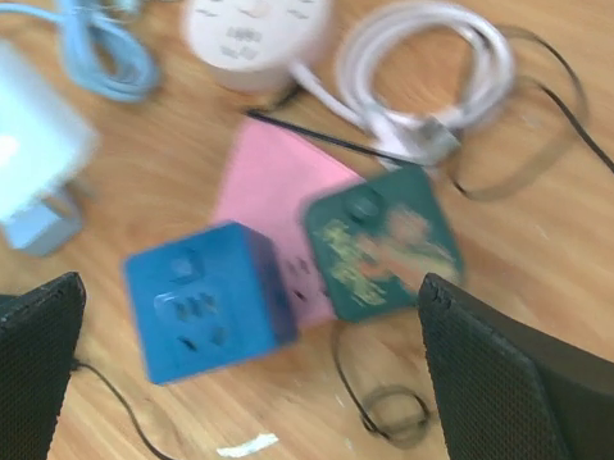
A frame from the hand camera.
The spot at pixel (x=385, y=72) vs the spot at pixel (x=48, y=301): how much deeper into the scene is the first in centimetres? 23.3 cm
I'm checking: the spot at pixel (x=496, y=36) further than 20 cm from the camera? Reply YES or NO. YES
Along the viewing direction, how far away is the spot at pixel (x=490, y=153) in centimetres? 32.3 cm
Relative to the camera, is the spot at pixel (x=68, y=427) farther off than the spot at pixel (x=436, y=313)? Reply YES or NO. YES
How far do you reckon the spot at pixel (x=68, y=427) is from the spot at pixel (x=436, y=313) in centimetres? 27.9 cm
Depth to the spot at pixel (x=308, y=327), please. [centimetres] 31.4 cm
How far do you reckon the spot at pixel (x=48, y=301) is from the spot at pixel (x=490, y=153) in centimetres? 26.6 cm
